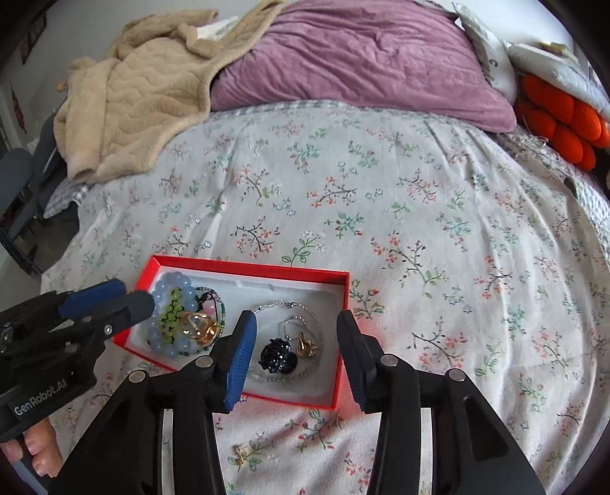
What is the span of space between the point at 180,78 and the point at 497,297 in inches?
28.71

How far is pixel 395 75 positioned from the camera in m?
0.375

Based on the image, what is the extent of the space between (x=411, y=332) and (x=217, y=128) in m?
0.445

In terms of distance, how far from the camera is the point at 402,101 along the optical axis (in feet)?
1.292

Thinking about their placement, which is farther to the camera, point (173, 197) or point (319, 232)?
point (173, 197)

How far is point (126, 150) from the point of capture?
0.412 m

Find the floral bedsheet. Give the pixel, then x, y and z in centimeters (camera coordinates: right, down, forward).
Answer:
(419, 213), at (14.0, -5.2, 24.3)

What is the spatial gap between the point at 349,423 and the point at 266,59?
664mm

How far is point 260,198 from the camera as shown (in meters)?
0.292

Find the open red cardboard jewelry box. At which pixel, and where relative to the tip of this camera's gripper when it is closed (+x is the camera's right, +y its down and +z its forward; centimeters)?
[238,293], offset (-4.9, -0.8, 5.3)

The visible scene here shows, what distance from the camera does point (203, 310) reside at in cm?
17.0

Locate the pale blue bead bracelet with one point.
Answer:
(167, 315)

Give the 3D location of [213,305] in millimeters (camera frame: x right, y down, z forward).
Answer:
(-67, 37, 173)

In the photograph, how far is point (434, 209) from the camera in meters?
0.243

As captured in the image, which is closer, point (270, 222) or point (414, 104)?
point (270, 222)

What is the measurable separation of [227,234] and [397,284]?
0.630 ft

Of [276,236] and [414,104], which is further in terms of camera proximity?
[414,104]

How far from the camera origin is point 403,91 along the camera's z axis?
38.3cm

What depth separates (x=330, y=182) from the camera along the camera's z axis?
0.936 ft

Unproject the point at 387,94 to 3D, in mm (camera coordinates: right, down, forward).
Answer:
(194, -356, 395)
